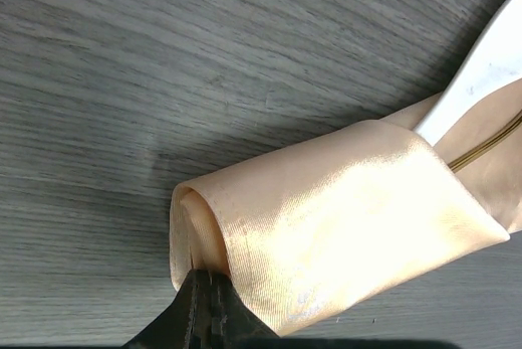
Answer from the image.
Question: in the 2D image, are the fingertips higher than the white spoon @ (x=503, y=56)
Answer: Nope

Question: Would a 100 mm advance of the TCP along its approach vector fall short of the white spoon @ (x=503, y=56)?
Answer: Nope

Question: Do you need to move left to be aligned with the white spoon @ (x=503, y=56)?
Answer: Nope

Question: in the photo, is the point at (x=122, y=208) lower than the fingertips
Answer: Nope

